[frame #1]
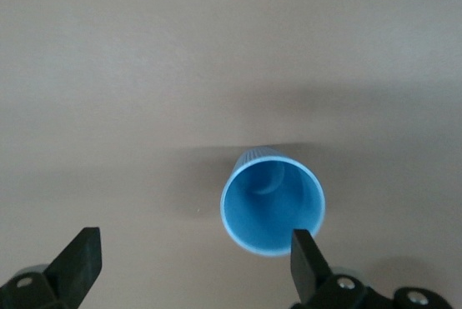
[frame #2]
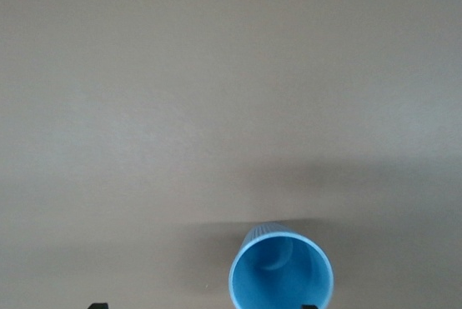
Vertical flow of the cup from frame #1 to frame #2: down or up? down
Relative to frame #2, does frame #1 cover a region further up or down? down
